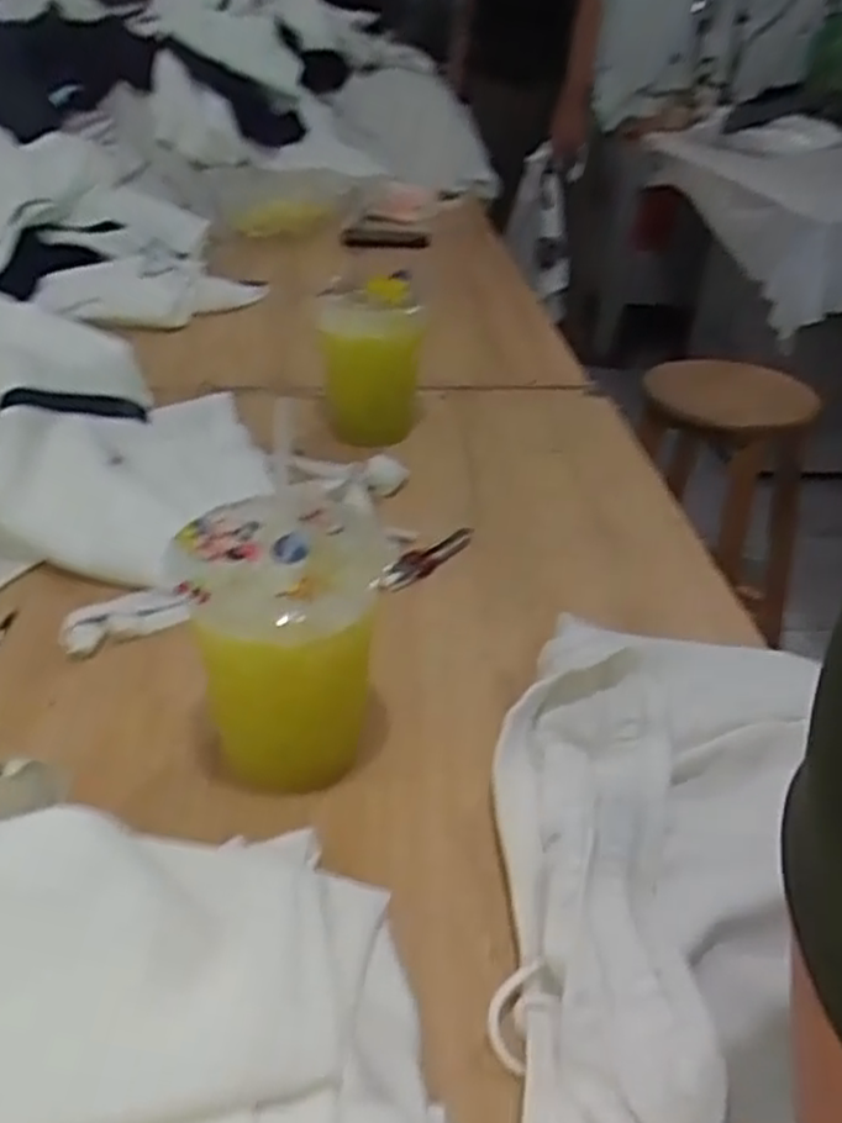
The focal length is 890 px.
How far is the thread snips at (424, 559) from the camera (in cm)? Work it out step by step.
Opposite edges: (377, 581), (471, 540)
Real size: about 8.3 cm
Size in the image = sqrt((471 - 377)^2 + (581 - 540)^2) = 103 px
Distance from the camera = focal length * real size / size in the image = 890 * 8.3 / 103 = 71.7 cm
